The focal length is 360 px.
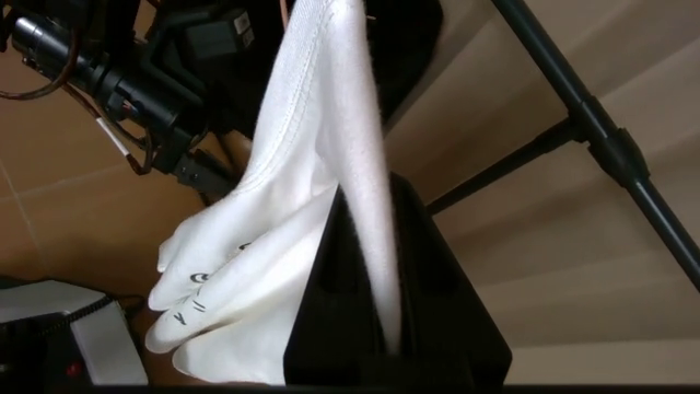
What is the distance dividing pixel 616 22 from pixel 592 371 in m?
0.66

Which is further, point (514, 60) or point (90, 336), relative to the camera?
point (90, 336)

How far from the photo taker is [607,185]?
532 mm

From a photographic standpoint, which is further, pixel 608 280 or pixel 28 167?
pixel 28 167

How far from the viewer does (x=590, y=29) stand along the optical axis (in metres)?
0.47

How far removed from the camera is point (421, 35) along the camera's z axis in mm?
629

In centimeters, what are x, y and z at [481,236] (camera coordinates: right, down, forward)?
(29.1, 8.4, 78.0)

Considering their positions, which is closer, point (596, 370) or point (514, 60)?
point (514, 60)

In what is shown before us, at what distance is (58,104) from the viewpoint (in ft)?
3.71

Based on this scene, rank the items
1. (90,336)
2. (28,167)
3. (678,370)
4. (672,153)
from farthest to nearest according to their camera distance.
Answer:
(28,167), (90,336), (678,370), (672,153)

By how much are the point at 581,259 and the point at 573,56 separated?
1.120 ft

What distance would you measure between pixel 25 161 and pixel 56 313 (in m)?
0.56

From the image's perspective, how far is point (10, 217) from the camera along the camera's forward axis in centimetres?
96.6

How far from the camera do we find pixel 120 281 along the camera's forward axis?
103.1 cm

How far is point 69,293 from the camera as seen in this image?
0.79m

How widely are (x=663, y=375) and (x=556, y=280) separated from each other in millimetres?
212

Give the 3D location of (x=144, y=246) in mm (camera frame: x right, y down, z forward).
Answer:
(-648, 150, 1093)

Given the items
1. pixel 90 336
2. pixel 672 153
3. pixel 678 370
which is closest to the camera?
pixel 672 153

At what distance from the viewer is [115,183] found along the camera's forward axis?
1.12m

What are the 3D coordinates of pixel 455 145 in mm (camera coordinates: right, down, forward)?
(216, -111, 725)

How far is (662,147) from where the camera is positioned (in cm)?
45.8

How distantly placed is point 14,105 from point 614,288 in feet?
5.35

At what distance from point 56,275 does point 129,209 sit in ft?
0.85
